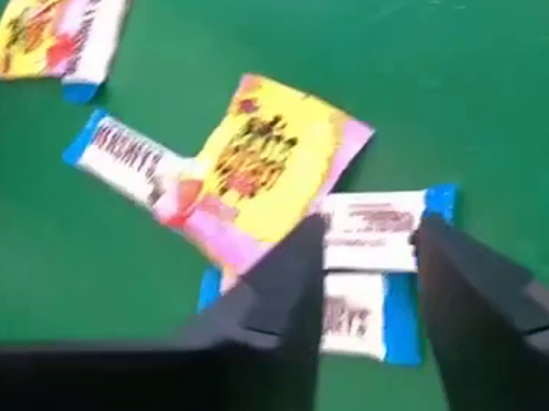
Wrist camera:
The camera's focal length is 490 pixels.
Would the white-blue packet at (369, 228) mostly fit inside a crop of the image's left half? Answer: no
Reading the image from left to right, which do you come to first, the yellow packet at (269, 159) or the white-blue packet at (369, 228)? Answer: the yellow packet
